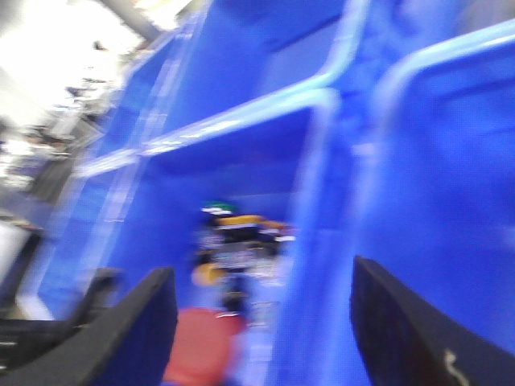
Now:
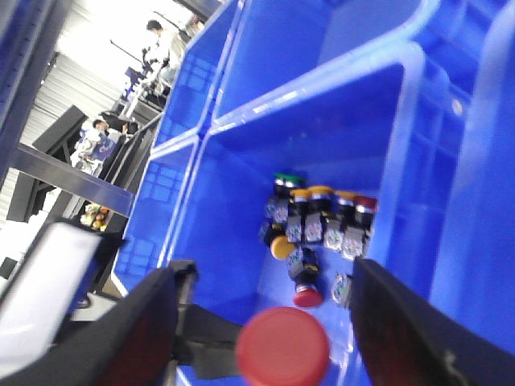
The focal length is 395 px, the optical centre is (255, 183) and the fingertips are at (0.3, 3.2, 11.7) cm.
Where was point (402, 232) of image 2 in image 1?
[312, 253]
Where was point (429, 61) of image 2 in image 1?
[345, 106]
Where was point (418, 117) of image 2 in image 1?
[329, 155]
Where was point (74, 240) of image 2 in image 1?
out of view
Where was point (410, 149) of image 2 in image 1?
[320, 182]
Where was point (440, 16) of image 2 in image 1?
[356, 68]
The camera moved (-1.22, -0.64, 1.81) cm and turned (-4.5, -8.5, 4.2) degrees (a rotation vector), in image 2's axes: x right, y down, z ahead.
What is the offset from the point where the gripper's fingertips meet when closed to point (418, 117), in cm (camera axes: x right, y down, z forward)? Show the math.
Same point in image 1: (329, 155)
Lens distortion: small
With the camera's turn undone = (329, 155) rotated by (4.5, 8.5, -4.2) degrees = (389, 114)
Parallax in x = 389 - 418 = -29 px
Pixels from centre = 389 - 255 = 134 px
Depth = (focal length · move right - pixels from centre · move ahead) / parallax = (395 · (-1.22) - 134 · 1.81) / (-29) = (-481.9 - 242.54) / (-29) = -724.44 / (-29) = 25.0 cm
Right of the camera = (x - centre x) · depth / focal length = (418 - 255) · 25.0 / 395 = 10.3 cm
Down from the camera = (y - centre y) · depth / focal length = (117 - 183) · 25.0 / 395 = -4.2 cm
From the fingertips = (right, down, depth) - fingertips = (10.3, -4.2, 25.0) - (0.3, 3.2, 11.7) = (10.0, -7.4, 13.3) cm
Is that point where the fingertips would close? no
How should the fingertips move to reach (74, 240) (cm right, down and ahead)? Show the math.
Same point in image 1: out of view, so can't triangulate
Estimated depth ≈ 20.3 cm
Right of the camera = (x - centre x) · depth / focal length = (74 - 255) · 20.3 / 395 = -9.3 cm
Down from the camera = (y - centre y) · depth / focal length = (240 - 183) · 20.3 / 395 = 2.9 cm
From the fingertips = (right, down, depth) - fingertips = (-9.3, 2.9, 20.3) - (0.3, 3.2, 11.7) = (-9.6, -0.3, 8.6) cm
Is that point where the fingertips would close? no
